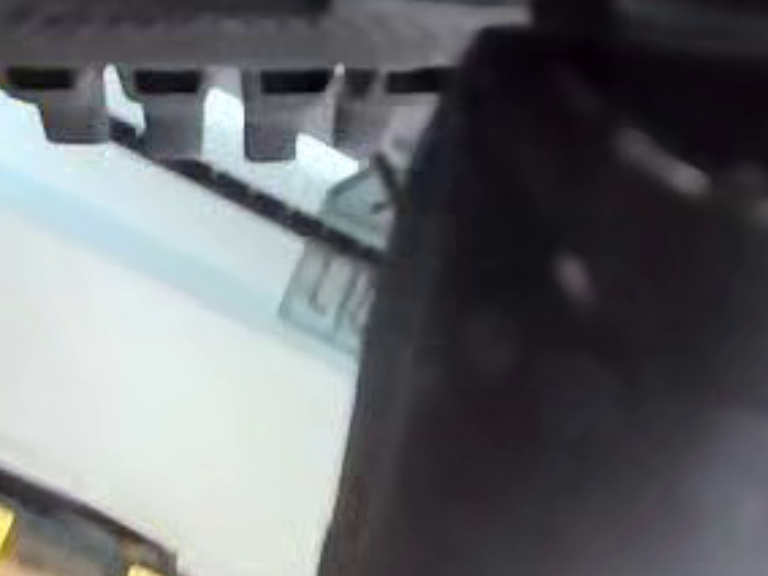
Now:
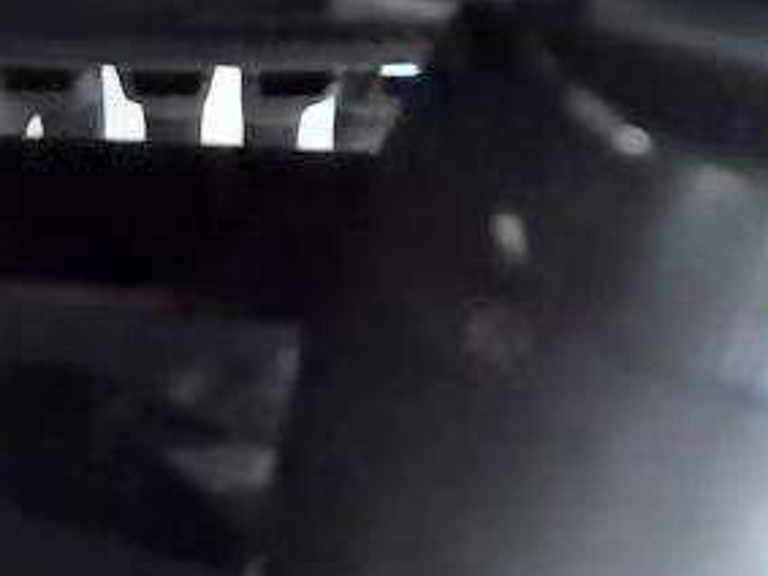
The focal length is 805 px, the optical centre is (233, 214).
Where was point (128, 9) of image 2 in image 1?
on the gripper
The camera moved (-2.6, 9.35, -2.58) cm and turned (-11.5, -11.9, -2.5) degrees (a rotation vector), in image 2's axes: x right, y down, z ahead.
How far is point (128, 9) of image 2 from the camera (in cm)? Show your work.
In image 1: it moves with the camera, so can't triangulate
Estimated depth ≈ 6.2 cm
